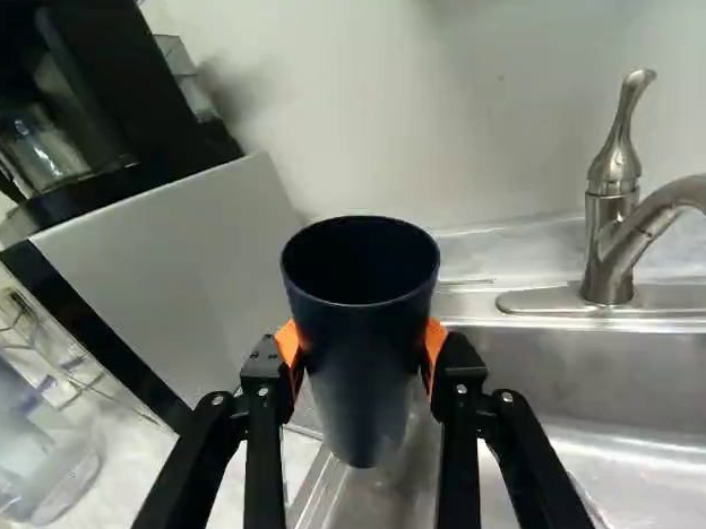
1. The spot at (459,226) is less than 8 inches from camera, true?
no
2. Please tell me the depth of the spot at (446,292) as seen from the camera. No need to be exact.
~19 inches
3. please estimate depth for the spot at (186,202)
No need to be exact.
~15 inches
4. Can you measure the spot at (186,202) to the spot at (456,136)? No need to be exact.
~16 inches
